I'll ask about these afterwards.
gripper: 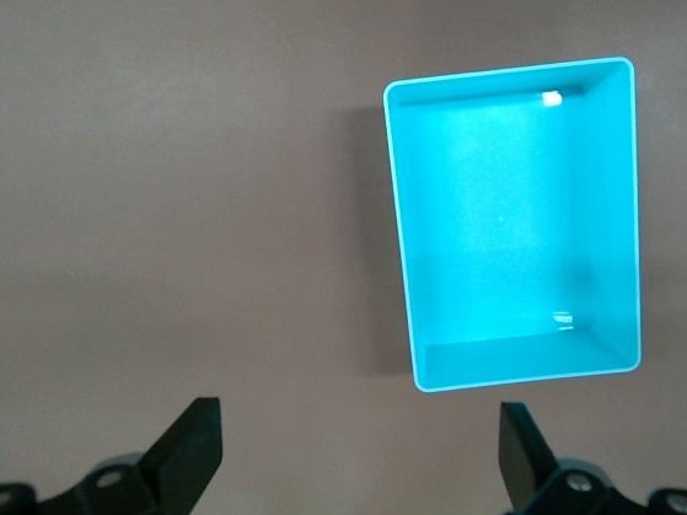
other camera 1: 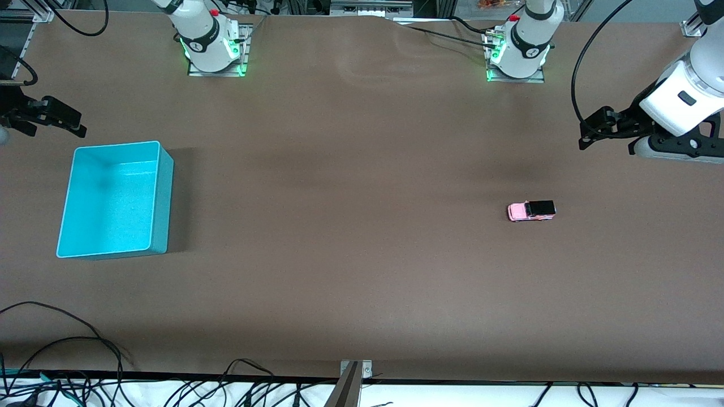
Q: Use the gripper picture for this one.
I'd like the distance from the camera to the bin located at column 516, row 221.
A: 0.573 m.
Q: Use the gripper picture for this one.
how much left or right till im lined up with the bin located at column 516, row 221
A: Right: 0.160 m.
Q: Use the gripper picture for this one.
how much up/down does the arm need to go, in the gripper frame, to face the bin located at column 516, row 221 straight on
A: Up: 0.030 m.
